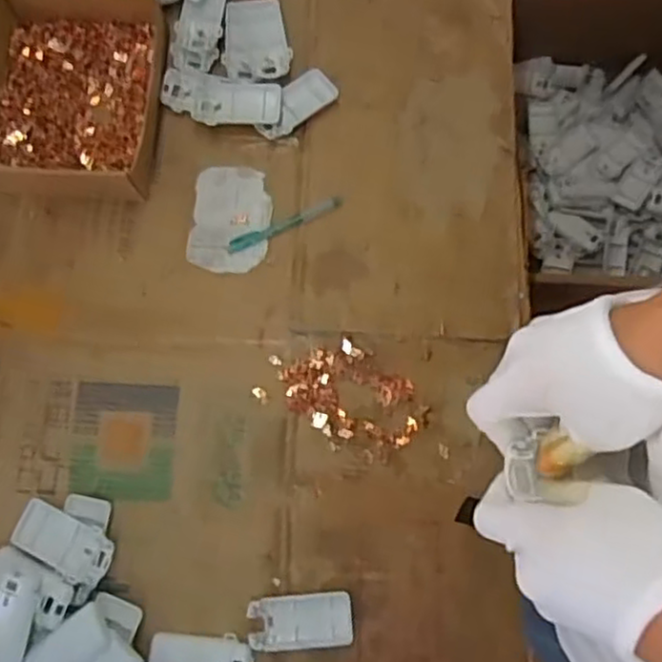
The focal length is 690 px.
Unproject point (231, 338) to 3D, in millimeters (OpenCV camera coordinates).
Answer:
(-101, 7, 695)

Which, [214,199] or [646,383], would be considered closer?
[646,383]

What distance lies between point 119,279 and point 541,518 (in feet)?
1.622

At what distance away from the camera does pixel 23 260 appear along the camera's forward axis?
2.286 feet

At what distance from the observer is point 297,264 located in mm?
708

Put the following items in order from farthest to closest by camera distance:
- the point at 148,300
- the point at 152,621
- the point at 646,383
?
the point at 148,300, the point at 152,621, the point at 646,383

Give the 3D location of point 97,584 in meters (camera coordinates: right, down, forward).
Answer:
(-0.212, 0.230, 0.630)

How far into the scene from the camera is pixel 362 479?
0.674 meters

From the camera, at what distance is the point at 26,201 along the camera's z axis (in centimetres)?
70.8

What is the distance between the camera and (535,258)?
3.412 ft

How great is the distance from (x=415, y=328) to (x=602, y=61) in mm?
689

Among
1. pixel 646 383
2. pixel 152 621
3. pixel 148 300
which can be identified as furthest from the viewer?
pixel 148 300

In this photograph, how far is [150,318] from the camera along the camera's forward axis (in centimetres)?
69.6

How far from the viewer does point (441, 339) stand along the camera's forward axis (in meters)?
0.702

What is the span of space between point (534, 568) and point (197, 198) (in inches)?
20.13

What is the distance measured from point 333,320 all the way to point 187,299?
0.495 feet

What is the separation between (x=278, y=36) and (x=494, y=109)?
248 millimetres

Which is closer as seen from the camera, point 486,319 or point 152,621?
point 152,621

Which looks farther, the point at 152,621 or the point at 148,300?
the point at 148,300

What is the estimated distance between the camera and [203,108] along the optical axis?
0.723 metres

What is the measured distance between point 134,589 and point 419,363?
1.128 ft

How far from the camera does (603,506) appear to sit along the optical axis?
0.346 meters

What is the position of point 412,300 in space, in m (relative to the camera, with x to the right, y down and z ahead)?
(0.083, -0.031, 0.706)
